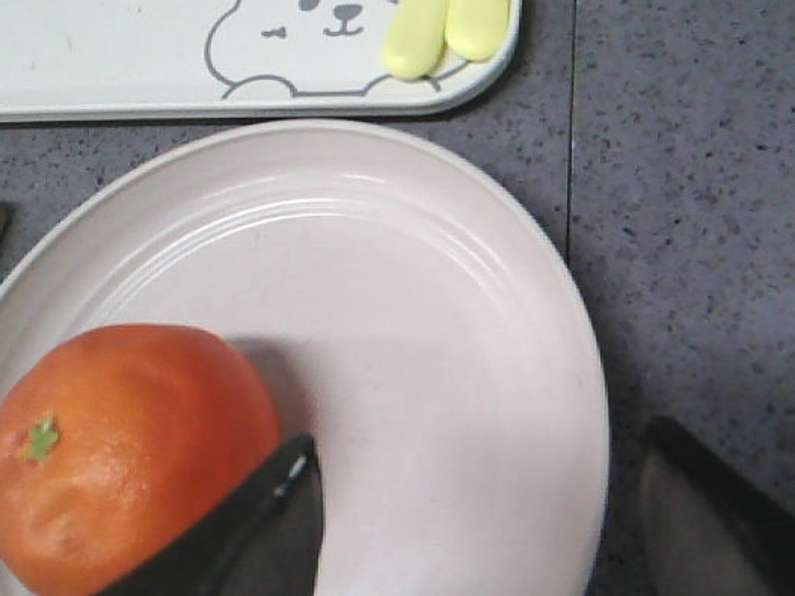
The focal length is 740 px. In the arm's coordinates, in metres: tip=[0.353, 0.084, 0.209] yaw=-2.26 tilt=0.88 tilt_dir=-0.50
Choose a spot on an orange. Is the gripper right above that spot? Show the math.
Orange: pixel (138, 423)
Going straight down, the gripper lands at: (559, 548)
Gap right in the image ≈ -0.088 m
Gap up in the image ≈ 0.027 m
Image right, in the arm's axes = (cos(yaw), sin(yaw)) = (cos(-2.26), sin(-2.26)) = (-0.636, -0.772)
Image up, in the arm's axes = (-sin(yaw), cos(yaw)) = (0.772, -0.636)
Move = gap right * image right + gap up * image up = -0.088 * (-0.636, -0.772) + 0.027 * (0.772, -0.636) = (0.077, 0.051) m
Goal = tip + move = (0.353, 0.084) + (0.077, 0.051) = (0.430, 0.135) m
Distance to move = sqrt(0.077^2 + 0.051^2) = 0.092 m
Lined up (within 0.02 m)? 0.092 >= 0.02, so no
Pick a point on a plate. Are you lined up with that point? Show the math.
Plate: pixel (409, 317)
Going straight down, the gripper lands at: (559, 548)
Gap right in the image ≈ -0.043 m
Gap up in the image ≈ 0.071 m
Image right, in the arm's axes = (cos(yaw), sin(yaw)) = (cos(-2.26), sin(-2.26)) = (-0.636, -0.772)
Image up, in the arm's axes = (-sin(yaw), cos(yaw)) = (0.772, -0.636)
Move = gap right * image right + gap up * image up = -0.043 * (-0.636, -0.772) + 0.071 * (0.772, -0.636) = (0.082, -0.012) m
Goal = tip + move = (0.353, 0.084) + (0.082, -0.012) = (0.435, 0.072) m
Distance to move = sqrt(0.082^2 + (-0.012)^2) = 0.083 m
Lined up (within 0.02 m)? 0.083 >= 0.02, so no
